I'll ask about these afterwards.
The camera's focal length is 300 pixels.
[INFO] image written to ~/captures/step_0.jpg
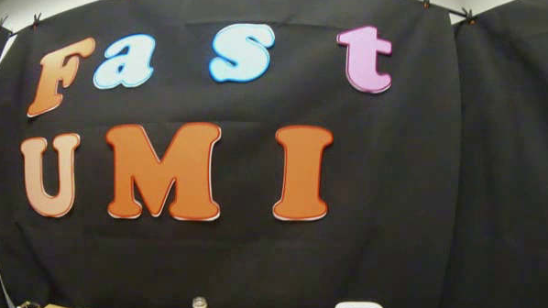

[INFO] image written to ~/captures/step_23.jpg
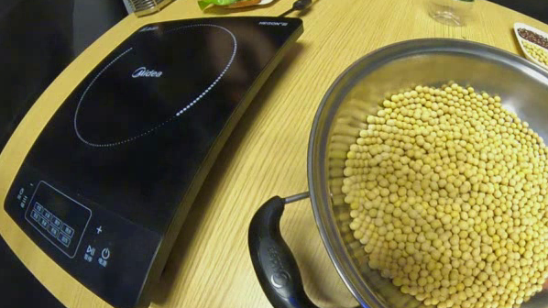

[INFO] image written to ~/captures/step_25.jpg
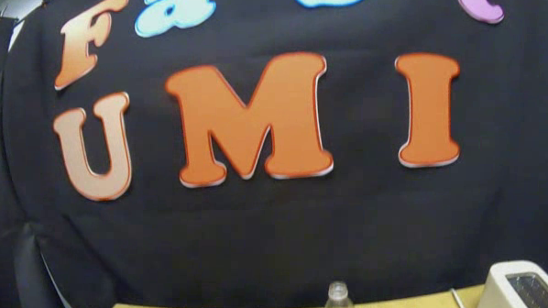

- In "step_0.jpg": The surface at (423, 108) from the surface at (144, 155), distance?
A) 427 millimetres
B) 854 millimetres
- B
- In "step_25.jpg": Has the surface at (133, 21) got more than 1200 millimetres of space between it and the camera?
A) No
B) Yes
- A
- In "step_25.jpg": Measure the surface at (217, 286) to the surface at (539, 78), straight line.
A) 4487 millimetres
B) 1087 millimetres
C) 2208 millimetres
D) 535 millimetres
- B
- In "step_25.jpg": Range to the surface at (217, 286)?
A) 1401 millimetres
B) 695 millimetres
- B
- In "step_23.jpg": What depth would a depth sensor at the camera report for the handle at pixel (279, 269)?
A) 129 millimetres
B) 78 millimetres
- A
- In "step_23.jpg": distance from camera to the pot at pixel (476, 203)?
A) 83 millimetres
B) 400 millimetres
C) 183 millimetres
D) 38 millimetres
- C
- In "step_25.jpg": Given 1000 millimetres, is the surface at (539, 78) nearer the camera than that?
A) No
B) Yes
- B
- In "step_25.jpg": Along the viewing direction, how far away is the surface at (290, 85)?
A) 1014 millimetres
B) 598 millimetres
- B
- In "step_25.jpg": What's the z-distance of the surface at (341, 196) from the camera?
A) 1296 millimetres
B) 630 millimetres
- B
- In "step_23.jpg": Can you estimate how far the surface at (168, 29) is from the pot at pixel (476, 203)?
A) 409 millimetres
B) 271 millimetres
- A
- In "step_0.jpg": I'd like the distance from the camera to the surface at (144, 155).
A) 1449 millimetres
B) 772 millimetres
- B
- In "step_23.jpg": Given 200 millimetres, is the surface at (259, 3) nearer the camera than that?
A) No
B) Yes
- A
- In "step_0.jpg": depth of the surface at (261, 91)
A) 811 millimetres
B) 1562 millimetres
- A
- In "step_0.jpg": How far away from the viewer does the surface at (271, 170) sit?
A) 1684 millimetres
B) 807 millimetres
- B
